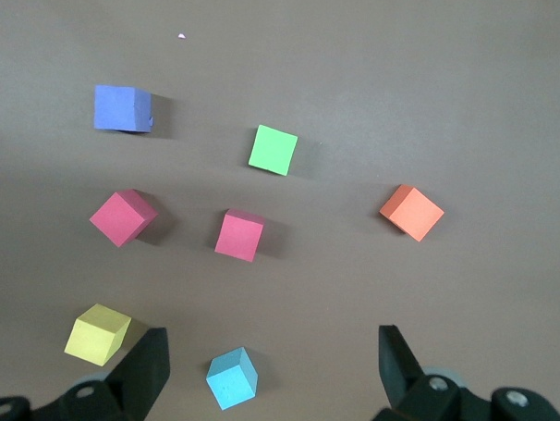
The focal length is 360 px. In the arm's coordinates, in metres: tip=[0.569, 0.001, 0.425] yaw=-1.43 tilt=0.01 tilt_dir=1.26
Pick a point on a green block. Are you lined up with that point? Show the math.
Green block: pixel (273, 147)
Going straight down, the gripper lands at: (290, 207)
Gap right in the picture: about -0.021 m
Gap up in the picture: about 0.096 m
Picture right, in the arm's axes = (cos(yaw), sin(yaw)) = (cos(-1.43), sin(-1.43)) = (0.140, -0.990)
Picture up, in the arm's axes = (-sin(yaw), cos(yaw)) = (0.990, 0.140)
Move = gap right * picture right + gap up * picture up = -0.021 * (0.140, -0.990) + 0.096 * (0.990, 0.140) = (0.092, 0.034) m
Goal = tip + move = (0.569, 0.001) + (0.092, 0.034) = (0.661, 0.035) m
Distance to move = sqrt(0.092^2 + 0.034^2) = 0.098 m
Lined up (within 0.02 m)? 0.098 >= 0.02, so no
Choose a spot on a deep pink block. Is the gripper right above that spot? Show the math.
Deep pink block: pixel (122, 217)
Going straight down, the gripper lands at: (290, 207)
Gap right in the picture: about -0.248 m
Gap up in the picture: about -0.003 m
Picture right, in the arm's axes = (cos(yaw), sin(yaw)) = (cos(-1.43), sin(-1.43)) = (0.140, -0.990)
Picture up, in the arm's axes = (-sin(yaw), cos(yaw)) = (0.990, 0.140)
Move = gap right * picture right + gap up * picture up = -0.248 * (0.140, -0.990) + (-0.003) * (0.990, 0.140) = (-0.038, 0.245) m
Goal = tip + move = (0.569, 0.001) + (-0.038, 0.245) = (0.531, 0.246) m
Distance to move = sqrt((-0.038)^2 + 0.245^2) = 0.248 m
Lined up (within 0.02 m)? 0.248 >= 0.02, so no
